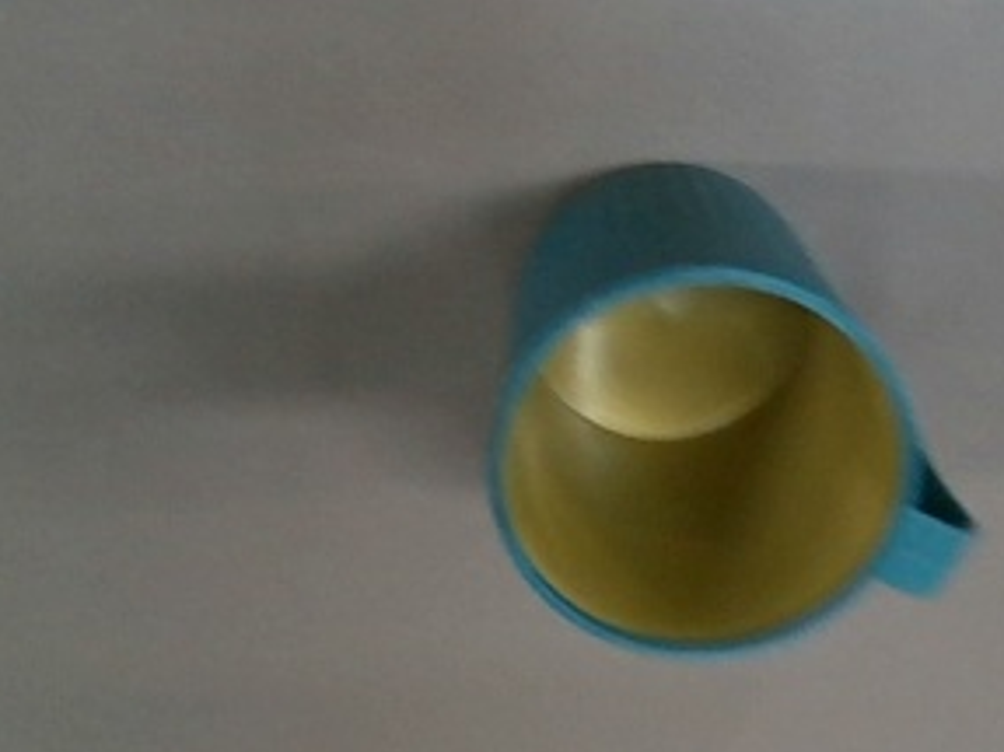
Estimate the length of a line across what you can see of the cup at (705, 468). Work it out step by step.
Physical size ≈ 11.3 cm
Edges: (569, 201), (789, 631)
Size in pixels = √((789 − 569)² + (631 − 201)²) = 483 px
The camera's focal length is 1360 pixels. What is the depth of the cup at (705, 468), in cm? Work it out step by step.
Distance from the camera = focal length × physical size / size in pixels = 1360 × 11.3 / 483 = 31.8 cm
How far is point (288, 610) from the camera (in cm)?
38.1
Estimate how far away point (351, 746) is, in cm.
39.7
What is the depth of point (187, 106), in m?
0.332
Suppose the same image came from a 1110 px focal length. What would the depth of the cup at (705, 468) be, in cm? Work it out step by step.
Distance from the camera = focal length × physical size / size in pixels = 1110 × 11.3 / 483 = 26.0 cm
